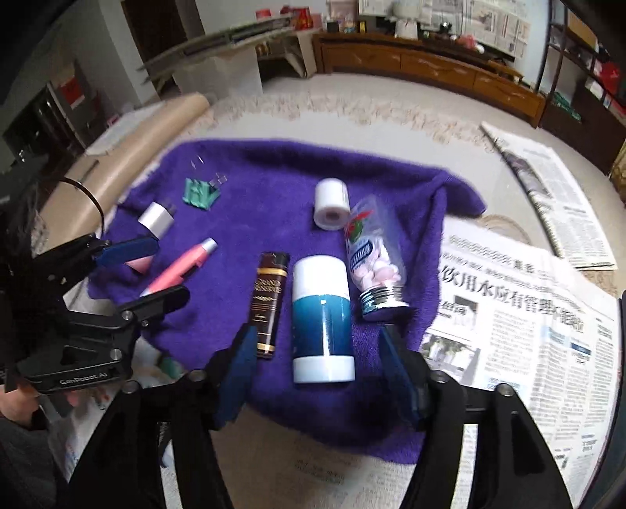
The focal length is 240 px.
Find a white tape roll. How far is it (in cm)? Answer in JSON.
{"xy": [331, 214], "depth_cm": 18.4}
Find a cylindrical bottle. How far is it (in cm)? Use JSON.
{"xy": [268, 292], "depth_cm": 16.8}
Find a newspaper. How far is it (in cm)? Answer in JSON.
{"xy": [518, 318], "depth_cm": 14.5}
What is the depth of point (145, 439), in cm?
4.8
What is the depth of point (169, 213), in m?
0.225
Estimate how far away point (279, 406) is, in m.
0.138
